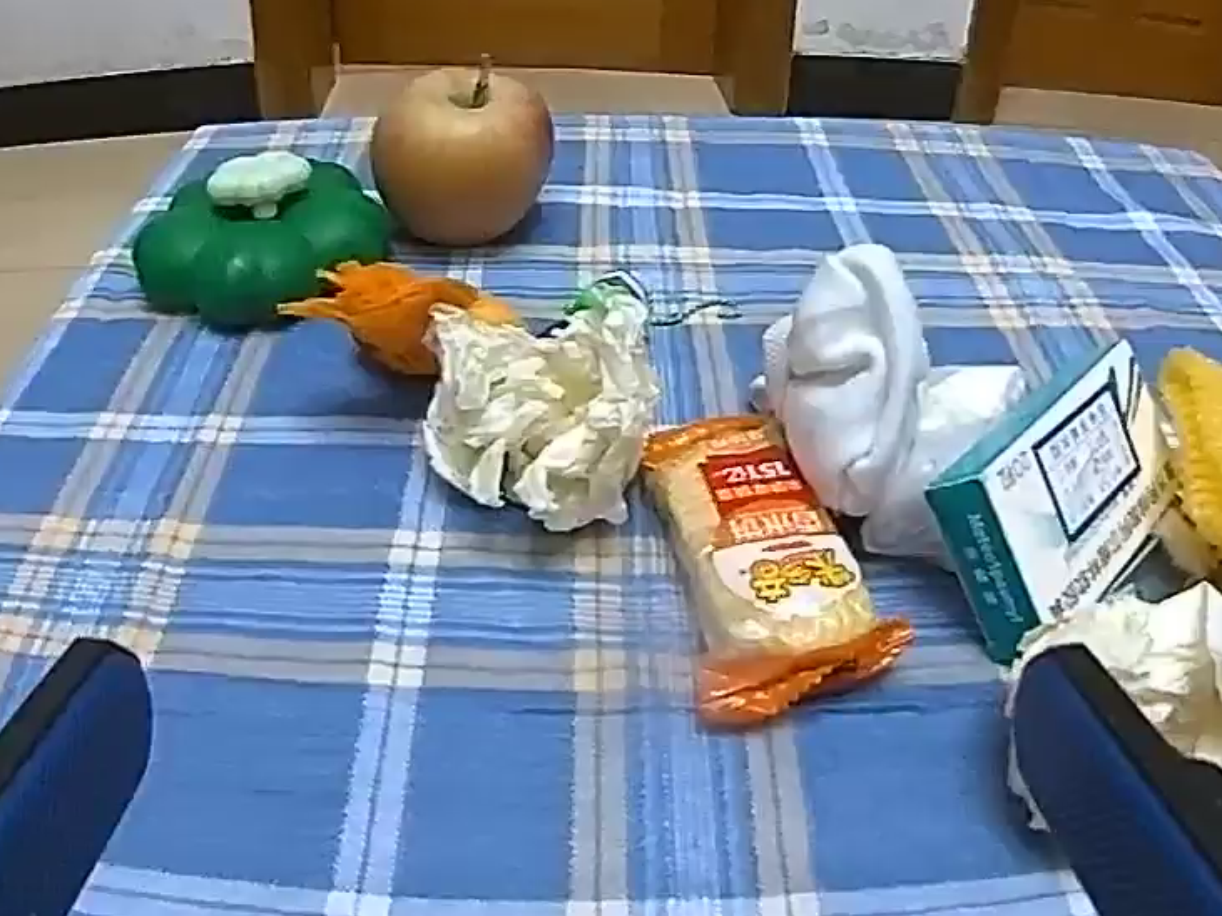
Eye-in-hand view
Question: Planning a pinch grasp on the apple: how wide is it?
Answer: roughly 0.066 meters

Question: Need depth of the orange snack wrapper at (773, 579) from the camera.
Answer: roughly 0.229 meters

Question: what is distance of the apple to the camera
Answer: roughly 0.362 meters

